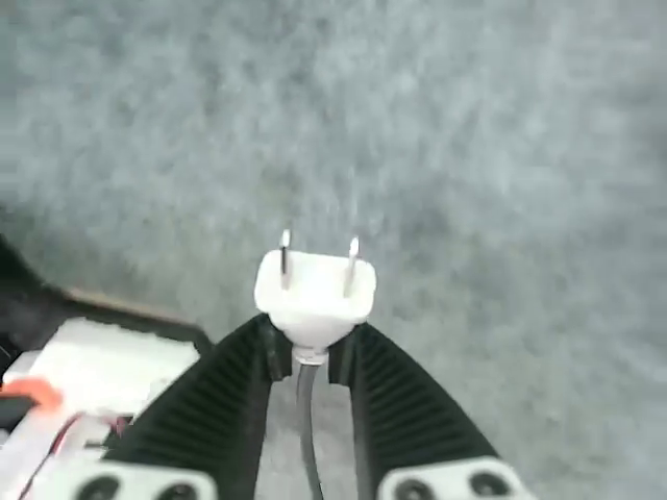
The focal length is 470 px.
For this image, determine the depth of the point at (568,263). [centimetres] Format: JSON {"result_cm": 14.7}
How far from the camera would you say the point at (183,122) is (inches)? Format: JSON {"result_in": 5.4}
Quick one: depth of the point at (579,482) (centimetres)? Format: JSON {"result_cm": 21.5}
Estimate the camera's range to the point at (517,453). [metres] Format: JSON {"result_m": 0.208}
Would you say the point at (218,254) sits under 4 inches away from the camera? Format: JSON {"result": false}
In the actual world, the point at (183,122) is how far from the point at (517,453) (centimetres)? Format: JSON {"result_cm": 19.1}
